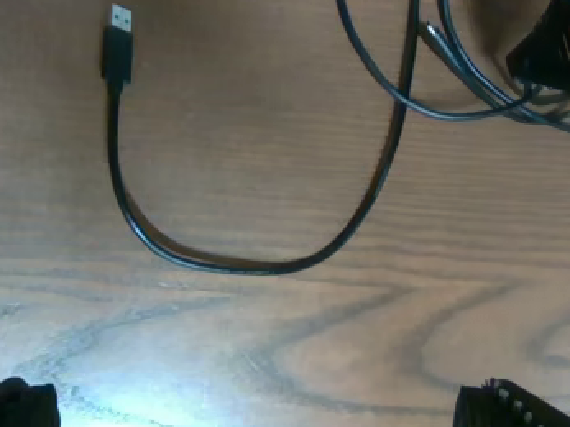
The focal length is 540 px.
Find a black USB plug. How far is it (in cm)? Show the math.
Location: (119, 27)
Edges: (117, 5), (117, 92)
Apparent size = 92 - 5 = 87 px
Real size: about 4.6 cm
Distance from the camera = focal length * real size / apparent size = 540 * 4.6 / 87 = 28.6 cm
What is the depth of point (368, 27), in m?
0.323
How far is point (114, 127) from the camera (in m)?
0.276
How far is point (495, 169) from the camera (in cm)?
35.0
